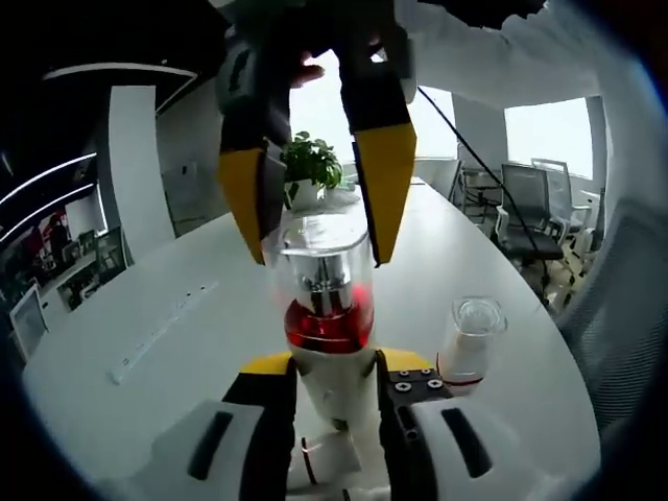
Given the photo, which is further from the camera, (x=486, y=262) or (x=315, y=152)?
(x=315, y=152)

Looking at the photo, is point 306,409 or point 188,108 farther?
point 188,108

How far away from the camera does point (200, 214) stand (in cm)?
281.1

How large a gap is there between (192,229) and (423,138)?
3.44m

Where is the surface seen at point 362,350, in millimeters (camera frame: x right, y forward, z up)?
(10, 86, -42)

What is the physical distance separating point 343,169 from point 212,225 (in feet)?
5.54

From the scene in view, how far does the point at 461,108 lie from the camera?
5.569 ft

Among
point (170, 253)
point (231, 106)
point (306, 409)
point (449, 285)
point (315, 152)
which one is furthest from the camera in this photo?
point (315, 152)

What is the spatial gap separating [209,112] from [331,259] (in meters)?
3.39

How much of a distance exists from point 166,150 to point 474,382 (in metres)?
4.18

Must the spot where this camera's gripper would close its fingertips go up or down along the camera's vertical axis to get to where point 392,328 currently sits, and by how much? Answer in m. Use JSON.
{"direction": "down", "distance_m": 0.044}

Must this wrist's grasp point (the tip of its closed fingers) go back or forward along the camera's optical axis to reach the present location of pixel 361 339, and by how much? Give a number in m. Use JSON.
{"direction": "back", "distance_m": 0.040}

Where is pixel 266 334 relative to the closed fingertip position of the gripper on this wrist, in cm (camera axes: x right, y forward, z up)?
(-9.2, 14.3, -6.1)

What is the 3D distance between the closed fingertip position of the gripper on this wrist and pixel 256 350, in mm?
169

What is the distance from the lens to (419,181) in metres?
1.42

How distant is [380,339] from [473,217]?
2.10m

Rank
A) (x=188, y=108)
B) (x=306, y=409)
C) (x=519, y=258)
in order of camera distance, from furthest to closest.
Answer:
(x=188, y=108)
(x=519, y=258)
(x=306, y=409)

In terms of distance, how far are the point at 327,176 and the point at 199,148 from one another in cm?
270.8

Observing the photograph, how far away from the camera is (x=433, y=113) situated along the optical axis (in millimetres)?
1828

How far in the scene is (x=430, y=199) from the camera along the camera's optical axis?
0.84 meters

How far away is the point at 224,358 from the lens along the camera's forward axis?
227 mm

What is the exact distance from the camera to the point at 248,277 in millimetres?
423

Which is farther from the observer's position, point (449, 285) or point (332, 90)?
point (332, 90)

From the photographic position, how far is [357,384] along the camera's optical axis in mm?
92

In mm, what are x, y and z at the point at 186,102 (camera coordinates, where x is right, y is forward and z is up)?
(-2320, 2186, 2261)

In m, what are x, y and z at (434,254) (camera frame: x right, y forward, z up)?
(0.194, 0.414, -0.007)

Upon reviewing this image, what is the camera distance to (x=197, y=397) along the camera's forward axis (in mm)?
168
